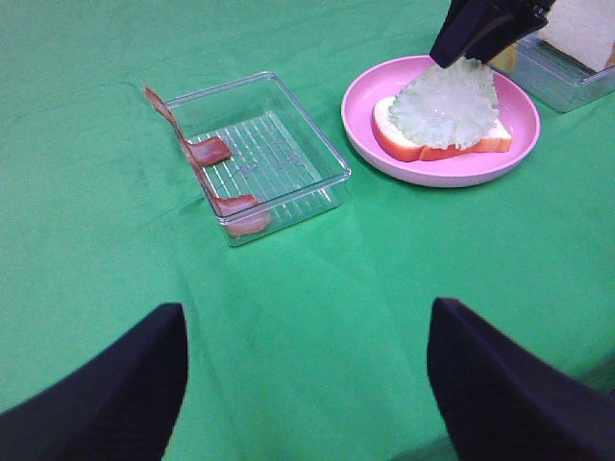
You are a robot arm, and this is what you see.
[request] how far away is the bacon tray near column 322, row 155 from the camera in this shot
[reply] About 19.0 inches
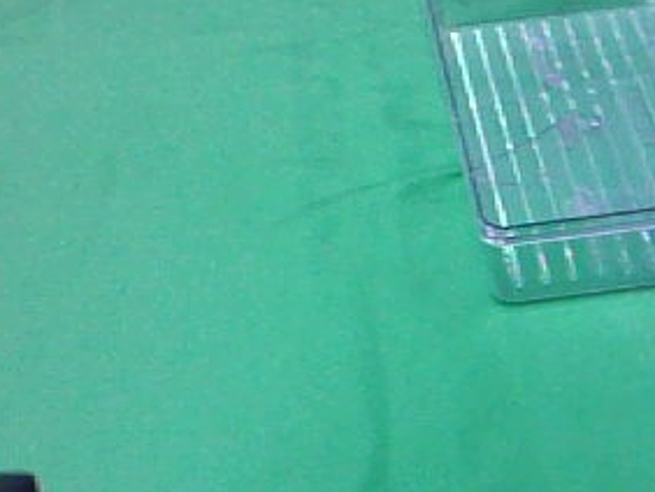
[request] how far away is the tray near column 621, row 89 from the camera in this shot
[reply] About 20.3 inches
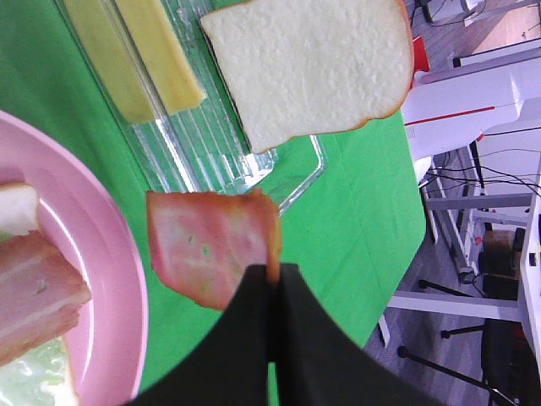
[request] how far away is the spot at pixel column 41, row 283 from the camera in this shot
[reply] About 7.1 inches
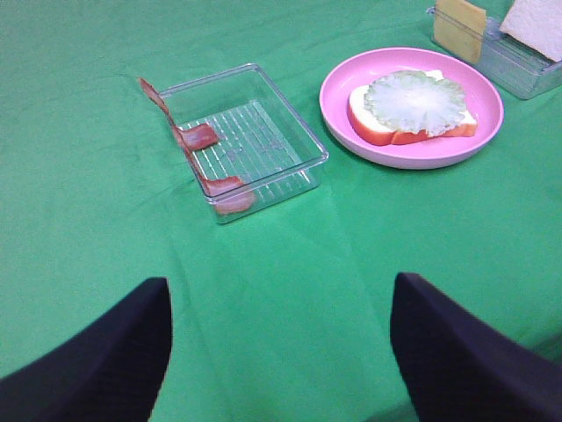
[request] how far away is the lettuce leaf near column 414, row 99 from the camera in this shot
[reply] About 20.5 inches
